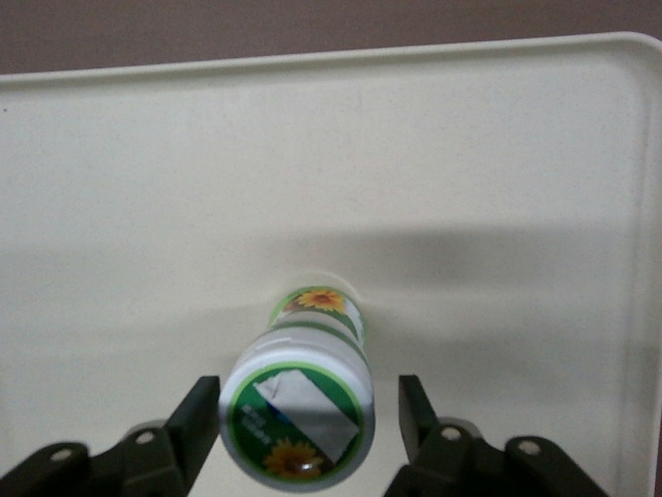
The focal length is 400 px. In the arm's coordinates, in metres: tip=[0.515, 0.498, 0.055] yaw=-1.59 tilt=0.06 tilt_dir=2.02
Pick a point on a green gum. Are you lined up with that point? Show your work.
Green gum: at (300, 410)
Going straight down, the gripper lands at: (310, 386)
Offset right in the image: about 0.001 m
Offset up in the image: about 0.009 m, ignoring height (the point only appears below the landing spot because of the viewpoint)
Image right, in the arm's axes = (cos(yaw), sin(yaw)) = (cos(-1.59), sin(-1.59)) = (-0.019, -1.000)
Image up, in the arm's axes = (-sin(yaw), cos(yaw)) = (1.000, -0.019)
Move = offset right * image right + offset up * image up = 0.001 * (-0.019, -1.000) + 0.009 * (1.000, -0.019) = (0.009, -0.001) m
Target = tip + move = (0.515, 0.498) + (0.009, -0.001) = (0.524, 0.497) m
Distance to move = sqrt(0.009^2 + (-0.001)^2) = 0.009 m
Lined up (within 0.02 m)? 0.009 < 0.02, so yes
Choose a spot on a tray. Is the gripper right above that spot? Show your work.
Tray: at (497, 155)
Going straight down, the gripper lands at: (310, 386)
Offset right in the image: about 0.088 m
Offset up in the image: about 0.090 m
Image right, in the arm's axes = (cos(yaw), sin(yaw)) = (cos(-1.59), sin(-1.59)) = (-0.019, -1.000)
Image up, in the arm's axes = (-sin(yaw), cos(yaw)) = (1.000, -0.019)
Move = offset right * image right + offset up * image up = 0.088 * (-0.019, -1.000) + 0.090 * (1.000, -0.019) = (0.088, -0.090) m
Target = tip + move = (0.515, 0.498) + (0.088, -0.090) = (0.603, 0.408) m
Distance to move = sqrt(0.088^2 + (-0.090)^2) = 0.126 m
Lined up (within 0.02 m)? 0.126 >= 0.02, so no
